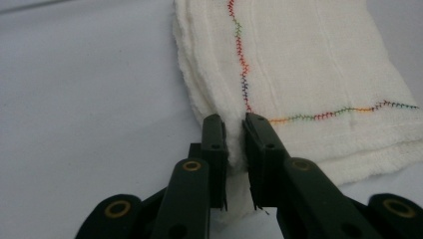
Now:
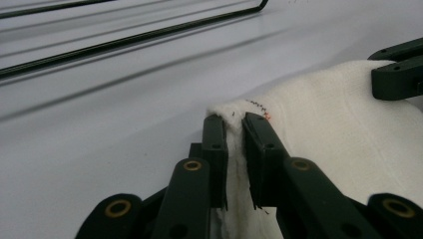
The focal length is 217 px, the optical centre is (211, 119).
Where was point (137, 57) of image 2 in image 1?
out of view
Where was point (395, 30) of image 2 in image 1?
out of view
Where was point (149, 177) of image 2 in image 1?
[123, 72]
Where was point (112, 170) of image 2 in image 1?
[91, 65]
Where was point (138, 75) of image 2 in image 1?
out of view
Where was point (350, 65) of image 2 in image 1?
out of view
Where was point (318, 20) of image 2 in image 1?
out of view
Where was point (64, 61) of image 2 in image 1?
out of view
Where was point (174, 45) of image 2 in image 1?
out of view
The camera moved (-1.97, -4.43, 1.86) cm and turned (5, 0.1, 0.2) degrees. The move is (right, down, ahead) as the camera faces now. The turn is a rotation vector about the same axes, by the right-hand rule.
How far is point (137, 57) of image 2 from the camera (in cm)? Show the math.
Match in image 1: out of view, so can't triangulate
Depth ≈ 13.5 cm
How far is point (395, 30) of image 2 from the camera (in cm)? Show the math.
Match in image 1: out of view, so can't triangulate
Depth ≈ 21.0 cm
